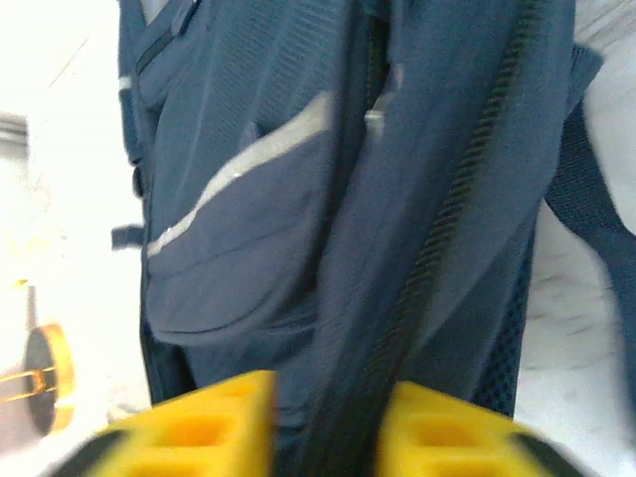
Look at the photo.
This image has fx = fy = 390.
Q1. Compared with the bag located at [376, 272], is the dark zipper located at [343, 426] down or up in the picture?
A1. down

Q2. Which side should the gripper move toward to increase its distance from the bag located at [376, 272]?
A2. left

